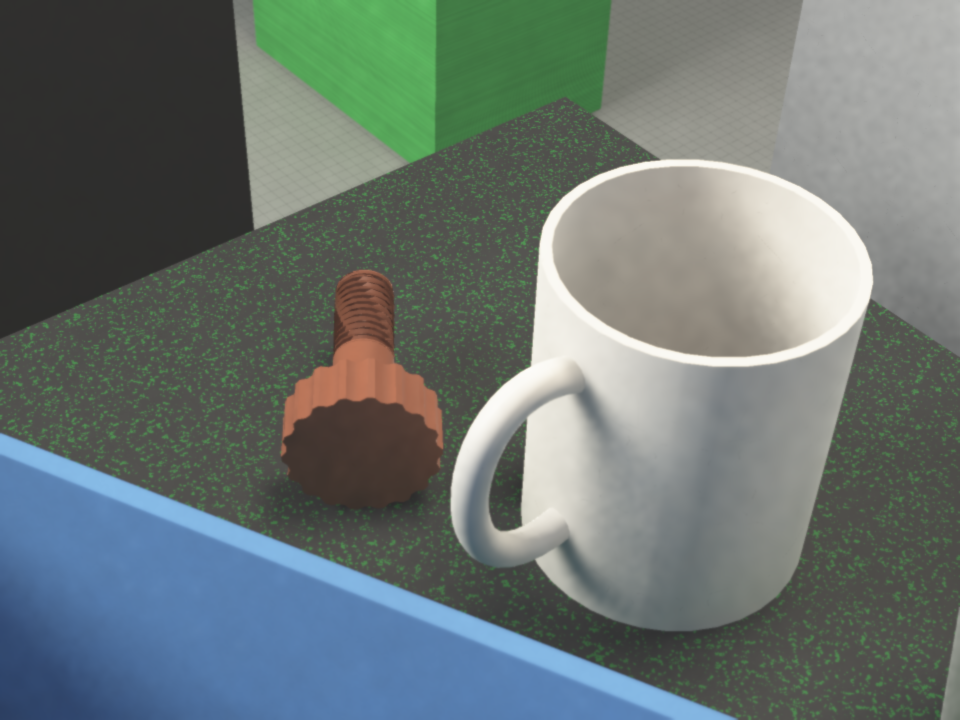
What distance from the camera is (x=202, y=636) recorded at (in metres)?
0.313

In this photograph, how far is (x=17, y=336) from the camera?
0.508m

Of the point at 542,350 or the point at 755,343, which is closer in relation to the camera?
the point at 542,350

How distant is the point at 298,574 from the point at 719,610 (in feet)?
0.569

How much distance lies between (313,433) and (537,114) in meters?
0.238

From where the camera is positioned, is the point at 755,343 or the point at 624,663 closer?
the point at 624,663

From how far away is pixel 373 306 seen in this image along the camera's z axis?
18.73 inches

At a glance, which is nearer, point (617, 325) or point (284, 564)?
point (284, 564)

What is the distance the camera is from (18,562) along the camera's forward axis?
0.328 meters

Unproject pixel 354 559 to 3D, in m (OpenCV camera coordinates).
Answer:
(-0.037, 0.059, 0.439)

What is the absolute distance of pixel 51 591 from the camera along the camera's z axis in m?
0.330

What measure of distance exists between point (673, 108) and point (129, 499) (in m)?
1.835

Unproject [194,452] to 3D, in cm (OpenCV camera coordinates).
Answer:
(-9.1, 2.9, 47.0)

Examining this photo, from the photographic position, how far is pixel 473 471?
1.217ft

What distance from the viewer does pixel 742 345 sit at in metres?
0.451

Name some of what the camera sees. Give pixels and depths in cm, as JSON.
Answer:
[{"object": "bolt", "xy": [362, 410], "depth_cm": 42.5}]

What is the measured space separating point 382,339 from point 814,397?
0.149 metres

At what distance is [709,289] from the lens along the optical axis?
44.3 cm
